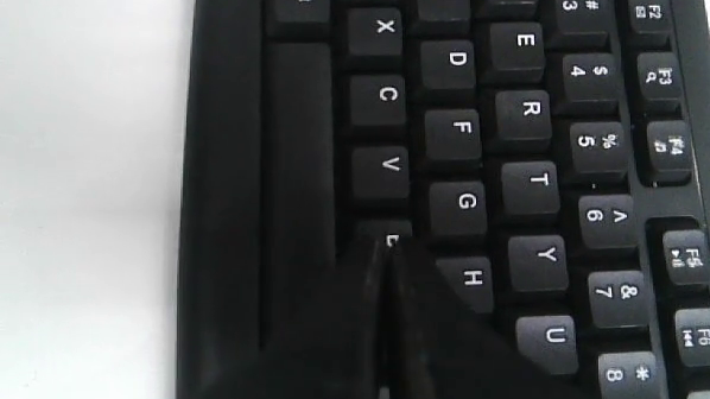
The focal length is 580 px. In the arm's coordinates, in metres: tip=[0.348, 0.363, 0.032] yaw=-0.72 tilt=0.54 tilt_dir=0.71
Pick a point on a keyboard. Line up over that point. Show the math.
Keyboard: pixel (468, 69)
Where the gripper would land: (376, 301)
Error right in the image ~ 0.024 m
Error up in the image ~ 0.059 m
Image right, in the arm's axes = (cos(yaw), sin(yaw)) = (cos(-0.72), sin(-0.72)) = (0.752, -0.659)
Image up, in the arm's axes = (-sin(yaw), cos(yaw)) = (0.659, 0.752)
Move = error right * image right + error up * image up = 0.024 * (0.752, -0.659) + 0.059 * (0.659, 0.752) = (0.057, 0.029) m
New position = tip + move = (0.348, 0.363) + (0.057, 0.029) = (0.405, 0.392) m
Distance to move = sqrt(0.057**2 + 0.029**2) = 0.064 m
Lined up before moving (within 0.02 m)? 0.064 >= 0.02, so no
